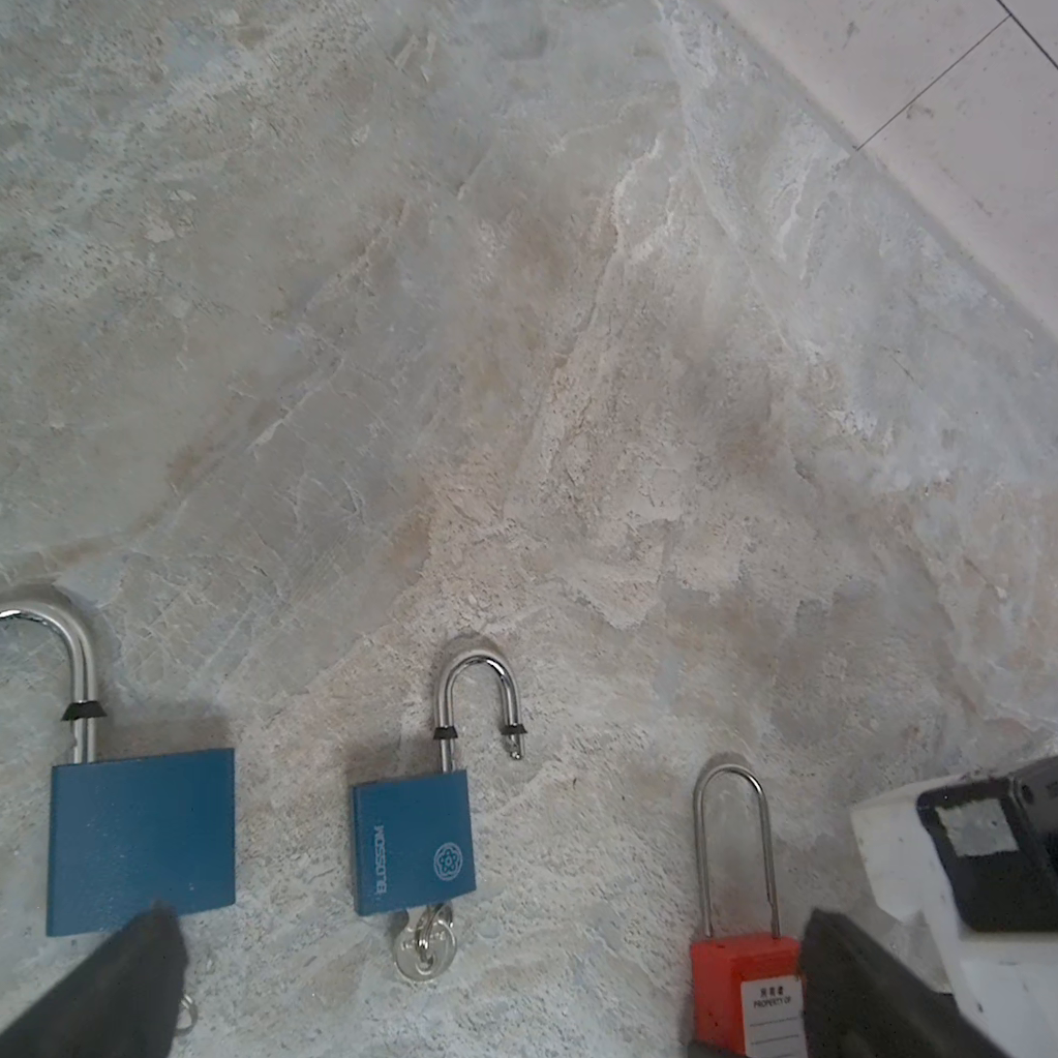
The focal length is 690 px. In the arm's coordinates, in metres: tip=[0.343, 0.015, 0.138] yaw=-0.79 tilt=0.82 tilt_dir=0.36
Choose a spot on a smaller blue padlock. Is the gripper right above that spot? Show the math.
Smaller blue padlock: at (412, 813)
Going straight down, the gripper lands at: (310, 842)
Error right in the picture: about 0.028 m
Error up in the picture: about 0.008 m
Picture right, in the arm's axes = (cos(yaw), sin(yaw)) = (cos(-0.79), sin(-0.79)) = (0.704, -0.710)
Picture up, in the arm's axes = (-sin(yaw), cos(yaw)) = (0.710, 0.704)
Move = error right * picture right + error up * picture up = 0.028 * (0.704, -0.710) + 0.008 * (0.710, 0.704) = (0.025, -0.014) m
New position = tip + move = (0.343, 0.015) + (0.025, -0.014) = (0.368, 0.001) m
Length of the move = sqrt(0.025^2 + (-0.014)^2) = 0.029 m
Lined up (within 0.02 m)? 0.029 >= 0.02, so no
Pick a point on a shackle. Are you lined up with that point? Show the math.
Shackle: at (715, 771)
Going straight down, the gripper lands at: (310, 842)
Error right in the picture: about 0.154 m
Error up in the picture: about 0.016 m
Picture right, in the arm's axes = (cos(yaw), sin(yaw)) = (cos(-0.79), sin(-0.79)) = (0.704, -0.710)
Picture up, in the arm's axes = (-sin(yaw), cos(yaw)) = (0.710, 0.704)
Move = error right * picture right + error up * picture up = 0.154 * (0.704, -0.710) + 0.016 * (0.710, 0.704) = (0.120, -0.098) m
New position = tip + move = (0.343, 0.015) + (0.120, -0.098) = (0.463, -0.083) m
Length of the move = sqrt(0.120^2 + (-0.098)^2) = 0.155 m
Lined up (within 0.02 m)? 0.155 >= 0.02, so no
